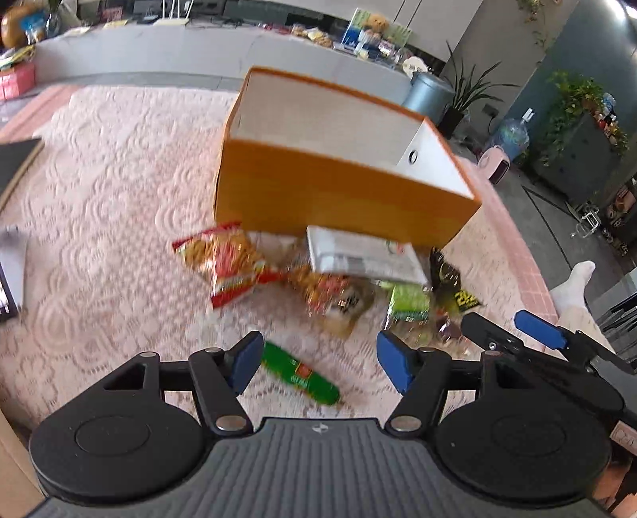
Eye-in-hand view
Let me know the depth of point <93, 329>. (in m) About 0.208 m.
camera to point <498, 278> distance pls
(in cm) Depth: 44.3 cm.
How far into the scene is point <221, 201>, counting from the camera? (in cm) Around 28.3 cm.
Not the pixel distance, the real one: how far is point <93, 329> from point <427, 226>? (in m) That's roughly 0.372 m.
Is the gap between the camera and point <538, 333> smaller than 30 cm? yes
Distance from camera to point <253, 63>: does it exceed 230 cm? no
